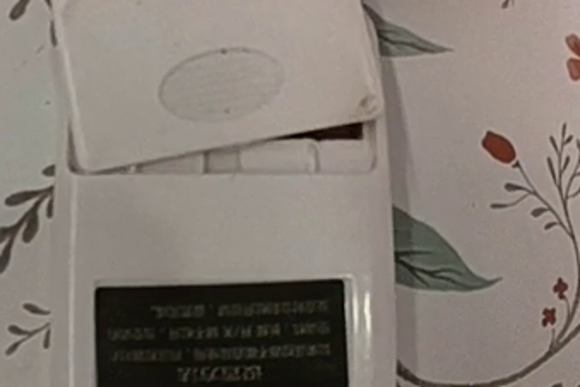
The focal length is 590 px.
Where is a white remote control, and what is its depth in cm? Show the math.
Pixel: (224, 252)
Opposite edges: (53, 278), (394, 278)
Apparent size = 394 − 53 = 341 px
Actual size ≈ 5.2 cm
Distance from the camera = focal length × actual size ÷ apparent size = 590 × 5.2 ÷ 341 = 9.0 cm
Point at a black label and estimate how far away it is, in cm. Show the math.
Pixel: (248, 341)
Opposite edges: (95, 346), (347, 337)
Apparent size = √((347 − 95)² + (346 − 337)²) = 252 px
Actual size ≈ 3.7 cm
Distance from the camera = focal length × actual size ÷ apparent size = 590 × 3.7 ÷ 252 = 8.7 cm
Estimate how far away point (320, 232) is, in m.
0.09
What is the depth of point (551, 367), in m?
0.10
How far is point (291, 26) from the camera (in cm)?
9.1
